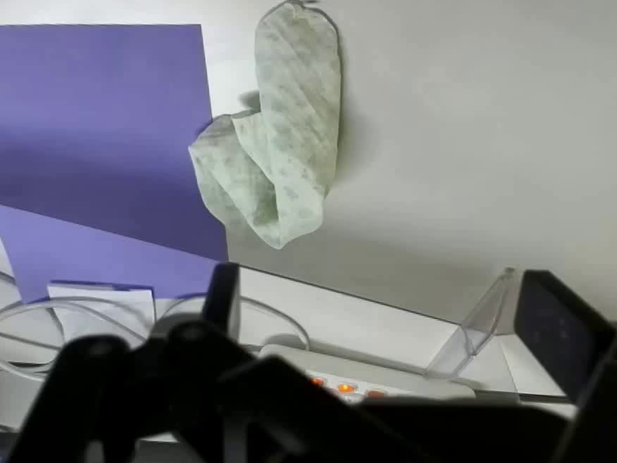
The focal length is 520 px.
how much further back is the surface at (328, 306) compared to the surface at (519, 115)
0.145 m
